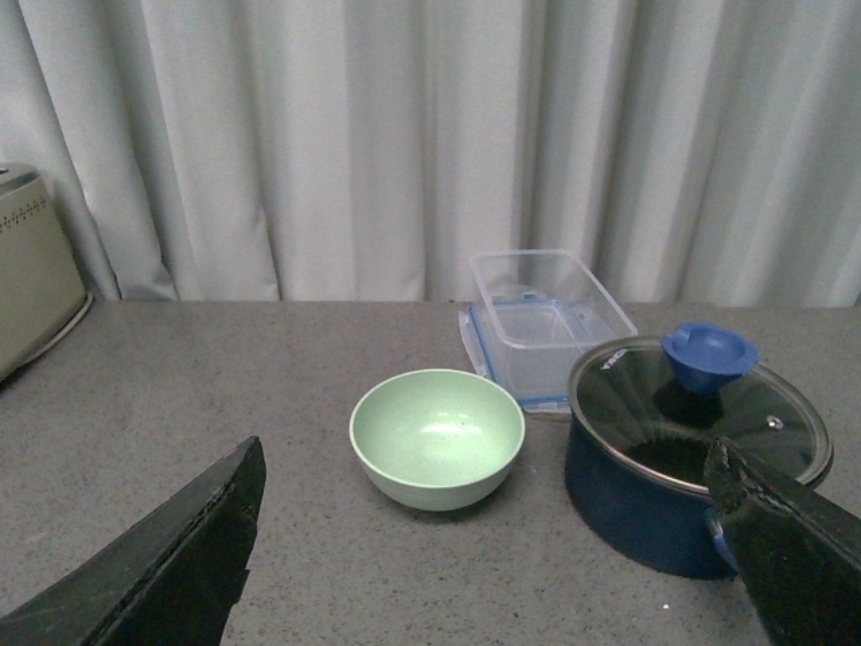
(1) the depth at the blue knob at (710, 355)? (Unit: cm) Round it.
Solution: around 33 centimetres
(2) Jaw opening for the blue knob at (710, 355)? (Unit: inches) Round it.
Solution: around 2 inches
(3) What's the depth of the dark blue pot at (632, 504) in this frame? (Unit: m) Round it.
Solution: around 0.34 metres
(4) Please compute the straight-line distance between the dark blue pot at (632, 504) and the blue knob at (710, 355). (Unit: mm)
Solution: around 104 millimetres
